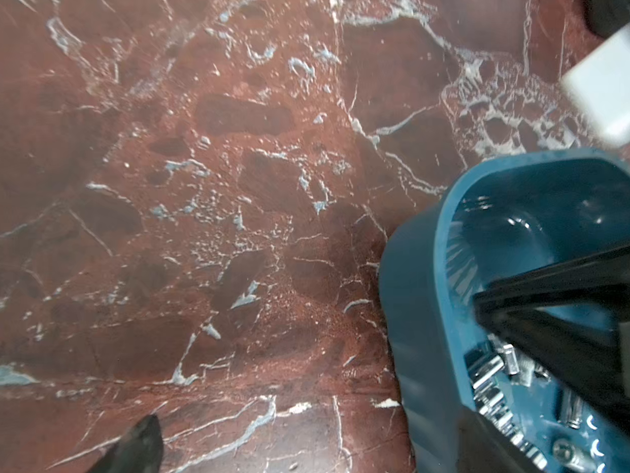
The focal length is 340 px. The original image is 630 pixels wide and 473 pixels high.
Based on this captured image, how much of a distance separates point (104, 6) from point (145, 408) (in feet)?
0.585

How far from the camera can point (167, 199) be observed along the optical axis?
16.1 centimetres

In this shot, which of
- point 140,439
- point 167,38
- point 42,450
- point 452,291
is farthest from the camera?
point 452,291

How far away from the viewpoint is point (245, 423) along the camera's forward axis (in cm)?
15.7

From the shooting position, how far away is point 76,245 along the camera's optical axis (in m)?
0.145

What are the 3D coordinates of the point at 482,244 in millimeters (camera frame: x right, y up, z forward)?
(108, -5, 223)

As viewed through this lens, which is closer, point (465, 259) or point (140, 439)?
point (140, 439)

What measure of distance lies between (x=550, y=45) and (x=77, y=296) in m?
0.385

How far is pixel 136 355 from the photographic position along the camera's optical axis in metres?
0.146

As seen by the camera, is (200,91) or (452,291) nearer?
(200,91)

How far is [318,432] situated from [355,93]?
180 mm

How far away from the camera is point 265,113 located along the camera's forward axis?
0.188 m

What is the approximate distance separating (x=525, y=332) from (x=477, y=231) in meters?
0.073

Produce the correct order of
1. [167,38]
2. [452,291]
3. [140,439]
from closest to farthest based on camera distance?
[140,439], [167,38], [452,291]

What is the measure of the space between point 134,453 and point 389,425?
0.457 ft

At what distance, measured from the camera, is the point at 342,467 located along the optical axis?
169 mm

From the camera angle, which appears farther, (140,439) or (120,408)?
(120,408)

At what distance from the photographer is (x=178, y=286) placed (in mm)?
156

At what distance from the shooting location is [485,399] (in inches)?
7.62

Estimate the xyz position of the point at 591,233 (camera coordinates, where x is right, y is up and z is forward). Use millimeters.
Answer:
(173, 2, 216)

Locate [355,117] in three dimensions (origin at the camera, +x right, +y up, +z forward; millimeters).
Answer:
(25, 68, 209)

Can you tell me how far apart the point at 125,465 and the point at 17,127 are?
0.143 metres

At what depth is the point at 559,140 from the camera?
0.279m
